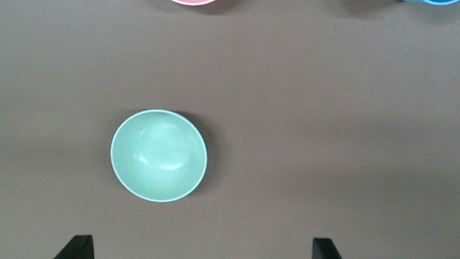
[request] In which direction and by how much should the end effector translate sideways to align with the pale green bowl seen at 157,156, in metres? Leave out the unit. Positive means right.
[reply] -0.096
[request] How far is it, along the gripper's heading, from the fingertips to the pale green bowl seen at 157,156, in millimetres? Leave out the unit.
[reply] 396
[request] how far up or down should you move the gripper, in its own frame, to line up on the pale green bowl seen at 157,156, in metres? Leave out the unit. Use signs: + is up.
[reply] -0.056
